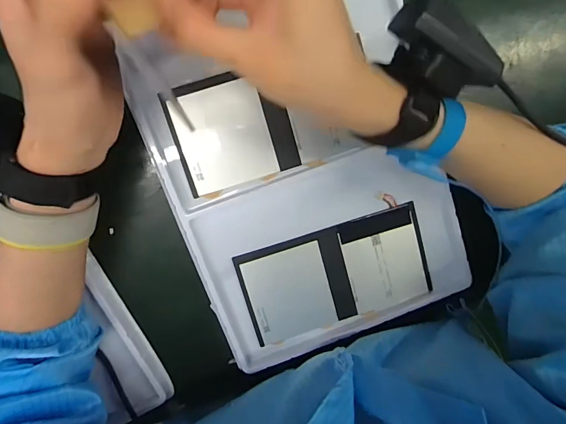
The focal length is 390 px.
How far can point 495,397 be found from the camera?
0.243 meters

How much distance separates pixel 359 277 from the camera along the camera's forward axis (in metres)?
0.369

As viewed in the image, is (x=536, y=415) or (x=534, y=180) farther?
(x=534, y=180)

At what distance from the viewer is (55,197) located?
23.8 cm

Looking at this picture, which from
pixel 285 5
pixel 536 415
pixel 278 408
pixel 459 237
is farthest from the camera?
pixel 459 237

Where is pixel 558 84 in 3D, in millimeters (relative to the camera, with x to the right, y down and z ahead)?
(269, -125, 381)

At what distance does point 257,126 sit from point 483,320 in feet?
0.860

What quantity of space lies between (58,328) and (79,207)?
0.330ft

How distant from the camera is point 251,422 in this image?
27.8 cm

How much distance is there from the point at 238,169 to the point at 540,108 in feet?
0.988

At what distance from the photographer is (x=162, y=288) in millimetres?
370

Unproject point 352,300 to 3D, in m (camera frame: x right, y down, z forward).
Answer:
(0.066, 0.084, 0.372)

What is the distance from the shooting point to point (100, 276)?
35.2 cm

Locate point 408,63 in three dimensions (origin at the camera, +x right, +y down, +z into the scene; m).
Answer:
(0.077, -0.092, 0.240)

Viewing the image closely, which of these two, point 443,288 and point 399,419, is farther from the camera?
point 443,288

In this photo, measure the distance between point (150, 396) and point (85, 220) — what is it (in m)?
0.196

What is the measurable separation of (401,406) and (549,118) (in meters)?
0.316

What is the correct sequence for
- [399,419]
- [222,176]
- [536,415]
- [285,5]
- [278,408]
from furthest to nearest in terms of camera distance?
[222,176] > [278,408] > [399,419] > [536,415] > [285,5]

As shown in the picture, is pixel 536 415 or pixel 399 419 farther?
pixel 399 419

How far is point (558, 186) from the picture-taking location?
0.293m

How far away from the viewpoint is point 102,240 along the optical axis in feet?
1.144

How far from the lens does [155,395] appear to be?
0.372 metres

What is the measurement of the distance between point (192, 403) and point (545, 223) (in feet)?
1.160
